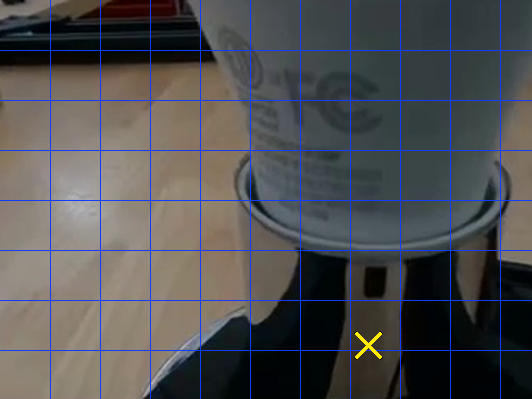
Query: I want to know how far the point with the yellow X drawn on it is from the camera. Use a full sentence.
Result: The point with the yellow X drawn on it is at a depth of 77 mm.
